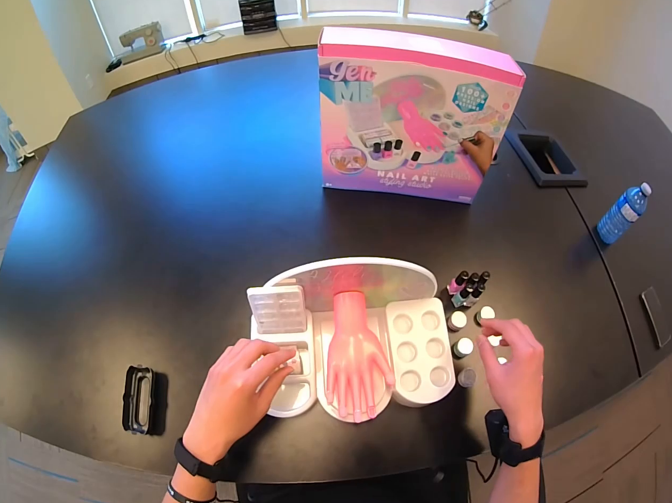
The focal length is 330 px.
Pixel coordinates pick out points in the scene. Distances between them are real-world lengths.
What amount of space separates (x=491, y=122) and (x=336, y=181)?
312 mm

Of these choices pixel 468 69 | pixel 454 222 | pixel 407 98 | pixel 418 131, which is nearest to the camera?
pixel 468 69

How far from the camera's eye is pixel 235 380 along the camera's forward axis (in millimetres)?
305

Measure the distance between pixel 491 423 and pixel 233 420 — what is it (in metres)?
0.327

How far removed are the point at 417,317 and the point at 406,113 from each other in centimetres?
31.5

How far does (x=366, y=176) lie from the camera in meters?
0.615

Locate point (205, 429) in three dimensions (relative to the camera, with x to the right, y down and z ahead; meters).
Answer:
(-0.137, 0.190, 0.291)

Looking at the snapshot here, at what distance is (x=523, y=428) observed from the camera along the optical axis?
11.70 inches

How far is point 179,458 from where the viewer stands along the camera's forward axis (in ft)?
0.957

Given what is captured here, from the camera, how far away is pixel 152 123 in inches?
65.06

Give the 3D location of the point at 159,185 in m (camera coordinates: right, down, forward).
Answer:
(-1.130, -0.442, 1.871)

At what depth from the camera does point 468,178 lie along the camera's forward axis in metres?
0.582

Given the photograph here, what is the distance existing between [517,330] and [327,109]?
0.420 m

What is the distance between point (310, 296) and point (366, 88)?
12.85 inches

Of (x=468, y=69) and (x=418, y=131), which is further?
(x=418, y=131)

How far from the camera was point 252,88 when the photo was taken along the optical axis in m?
1.634

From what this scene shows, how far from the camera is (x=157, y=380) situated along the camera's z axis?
446 mm

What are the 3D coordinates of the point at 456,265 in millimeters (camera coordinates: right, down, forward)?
(228, 24, 594)

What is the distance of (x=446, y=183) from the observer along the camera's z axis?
60.2 centimetres

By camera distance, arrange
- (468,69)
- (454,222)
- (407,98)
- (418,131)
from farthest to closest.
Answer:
1. (454,222)
2. (418,131)
3. (407,98)
4. (468,69)

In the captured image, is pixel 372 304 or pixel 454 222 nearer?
pixel 372 304

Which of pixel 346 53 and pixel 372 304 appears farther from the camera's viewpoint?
pixel 372 304

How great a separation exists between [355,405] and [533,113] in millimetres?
1089
